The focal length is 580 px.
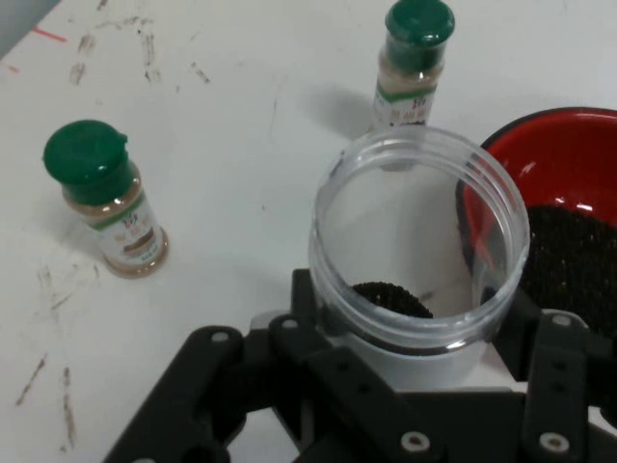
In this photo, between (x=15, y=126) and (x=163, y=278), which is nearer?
(x=163, y=278)

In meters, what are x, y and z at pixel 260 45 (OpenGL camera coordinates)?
(-0.037, 0.143, -0.452)

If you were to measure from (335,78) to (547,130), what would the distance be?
6.39 inches

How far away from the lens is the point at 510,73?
433 millimetres

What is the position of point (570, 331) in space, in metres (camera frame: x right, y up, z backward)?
(0.065, -0.025, -0.147)

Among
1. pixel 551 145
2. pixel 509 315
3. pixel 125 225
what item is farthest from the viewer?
pixel 551 145

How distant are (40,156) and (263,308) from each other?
192 millimetres

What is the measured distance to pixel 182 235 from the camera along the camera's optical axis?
36.7 centimetres

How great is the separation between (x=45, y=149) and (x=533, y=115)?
0.847 ft

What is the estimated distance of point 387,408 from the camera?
0.10 m

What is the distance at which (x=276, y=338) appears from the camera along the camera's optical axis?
0.14m

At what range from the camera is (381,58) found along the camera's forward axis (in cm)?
33.5

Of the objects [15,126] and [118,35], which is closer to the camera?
[15,126]

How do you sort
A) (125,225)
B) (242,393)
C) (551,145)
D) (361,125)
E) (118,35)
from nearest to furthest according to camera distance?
(242,393) < (125,225) < (551,145) < (361,125) < (118,35)

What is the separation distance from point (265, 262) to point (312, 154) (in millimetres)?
88

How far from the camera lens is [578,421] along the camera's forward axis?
0.331 feet

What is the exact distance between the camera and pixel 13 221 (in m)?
0.37

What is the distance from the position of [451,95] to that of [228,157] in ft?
0.55

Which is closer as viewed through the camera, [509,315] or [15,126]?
[509,315]

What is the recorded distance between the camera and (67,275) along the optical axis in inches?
13.94

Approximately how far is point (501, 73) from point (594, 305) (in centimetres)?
20.0

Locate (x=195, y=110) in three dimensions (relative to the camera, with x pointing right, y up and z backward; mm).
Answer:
(-82, 87, -420)

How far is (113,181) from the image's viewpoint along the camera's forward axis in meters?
0.28
